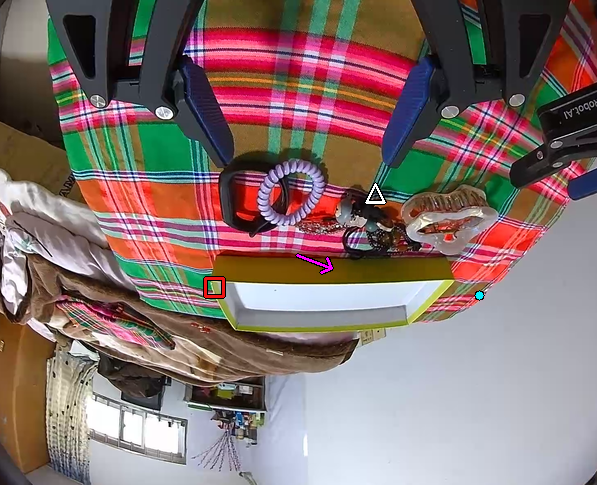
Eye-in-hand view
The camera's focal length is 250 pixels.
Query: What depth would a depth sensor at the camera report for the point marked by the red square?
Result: 26.2 centimeters.
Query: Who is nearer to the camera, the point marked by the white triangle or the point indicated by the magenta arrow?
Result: The point marked by the white triangle.
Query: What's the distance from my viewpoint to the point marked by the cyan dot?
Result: 38.6 centimeters.
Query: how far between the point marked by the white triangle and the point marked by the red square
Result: 19.1 centimeters.
